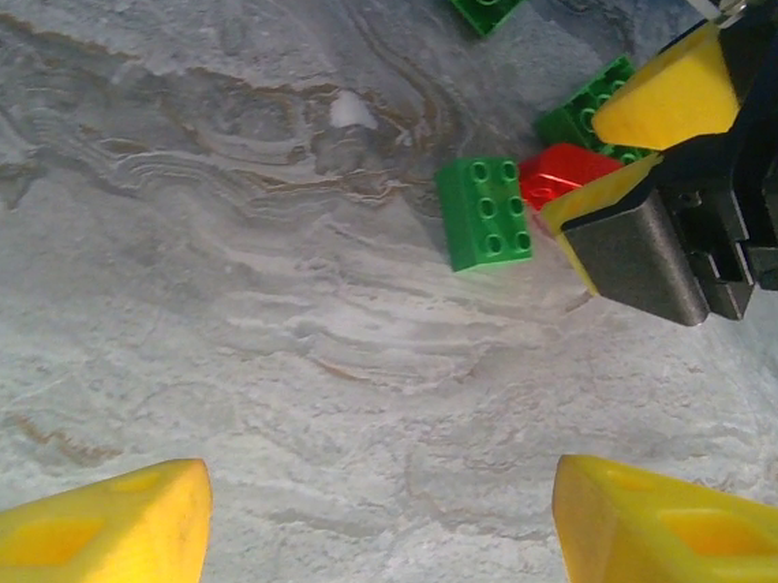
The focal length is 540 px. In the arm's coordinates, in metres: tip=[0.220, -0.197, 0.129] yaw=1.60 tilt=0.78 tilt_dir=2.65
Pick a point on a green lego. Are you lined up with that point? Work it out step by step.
Green lego: pixel (479, 189)
Going straight down, the gripper lands at: (242, 441)
Offset right in the image: about 0.093 m
Offset up in the image: about 0.104 m
Image right, in the arm's axes = (cos(yaw), sin(yaw)) = (cos(1.60), sin(1.60)) = (-0.029, 1.000)
Image up, in the arm's axes = (-sin(yaw), cos(yaw)) = (-1.000, -0.029)
Move = offset right * image right + offset up * image up = 0.093 * (-0.029, 1.000) + 0.104 * (-1.000, -0.029) = (-0.107, 0.090) m
New position = tip + move = (0.220, -0.197) + (-0.107, 0.090) = (0.113, -0.107) m
Length of the move = sqrt((-0.107)^2 + 0.090^2) = 0.140 m
Lined up (within 0.02 m)? 0.140 >= 0.02, so no
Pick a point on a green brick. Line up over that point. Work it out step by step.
Green brick: pixel (571, 122)
Going straight down, the gripper lands at: (242, 441)
Offset right in the image: about 0.146 m
Offset up in the image: about 0.146 m
Image right, in the arm's axes = (cos(yaw), sin(yaw)) = (cos(1.60), sin(1.60)) = (-0.029, 1.000)
Image up, in the arm's axes = (-sin(yaw), cos(yaw)) = (-1.000, -0.029)
Move = offset right * image right + offset up * image up = 0.146 * (-0.029, 1.000) + 0.146 * (-1.000, -0.029) = (-0.150, 0.142) m
New position = tip + move = (0.220, -0.197) + (-0.150, 0.142) = (0.070, -0.055) m
Length of the move = sqrt((-0.150)^2 + 0.142^2) = 0.207 m
Lined up to begin with (within 0.02 m)? 0.207 >= 0.02, so no
